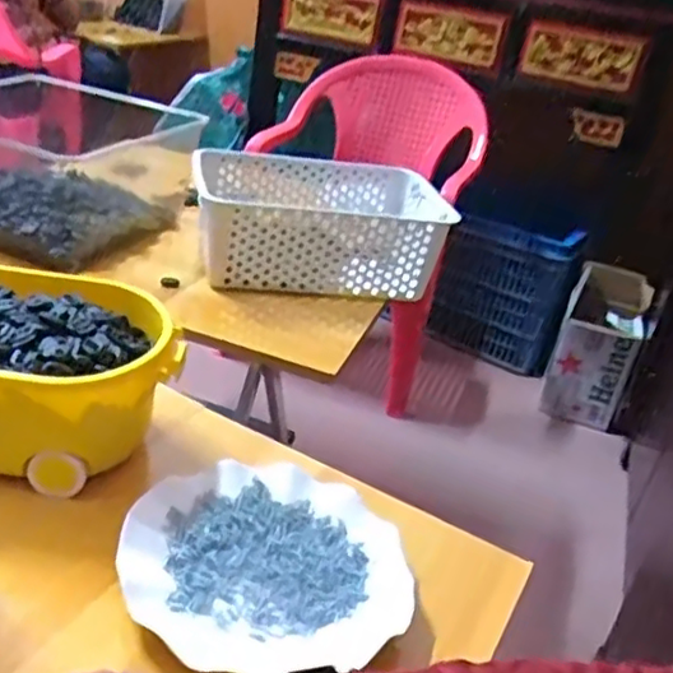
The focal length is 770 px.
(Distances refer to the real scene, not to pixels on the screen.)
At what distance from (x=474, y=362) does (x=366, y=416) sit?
1.426ft

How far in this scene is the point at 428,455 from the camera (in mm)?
1735

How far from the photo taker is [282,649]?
1.488 ft

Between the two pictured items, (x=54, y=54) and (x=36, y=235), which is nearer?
(x=36, y=235)

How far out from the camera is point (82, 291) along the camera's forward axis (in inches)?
24.09

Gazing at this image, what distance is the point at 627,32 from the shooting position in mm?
1687

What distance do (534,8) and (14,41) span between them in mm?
1299

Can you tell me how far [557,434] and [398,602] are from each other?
1.38 meters

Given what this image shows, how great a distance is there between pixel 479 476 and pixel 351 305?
0.94 metres

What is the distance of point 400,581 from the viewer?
1.615 ft

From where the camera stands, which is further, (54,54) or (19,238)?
(54,54)

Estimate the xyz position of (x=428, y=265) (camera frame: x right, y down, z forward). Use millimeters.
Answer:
(111, -86, 942)

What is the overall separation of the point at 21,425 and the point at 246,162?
1.898ft

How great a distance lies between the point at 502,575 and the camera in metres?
0.57

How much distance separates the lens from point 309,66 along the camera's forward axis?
181.4 centimetres

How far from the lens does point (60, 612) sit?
492 mm

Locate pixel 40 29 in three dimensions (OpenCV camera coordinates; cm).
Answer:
(-84.3, -87.4, 212.4)

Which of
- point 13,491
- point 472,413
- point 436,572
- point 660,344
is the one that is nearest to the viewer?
point 13,491

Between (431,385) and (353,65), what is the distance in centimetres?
78.5

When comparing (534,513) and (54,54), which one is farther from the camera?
(54,54)

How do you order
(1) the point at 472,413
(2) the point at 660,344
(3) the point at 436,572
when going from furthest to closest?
(1) the point at 472,413 → (2) the point at 660,344 → (3) the point at 436,572

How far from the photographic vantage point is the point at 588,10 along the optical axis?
1.58 metres

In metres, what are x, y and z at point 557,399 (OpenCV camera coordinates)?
(0.502, 0.144, 1.792)
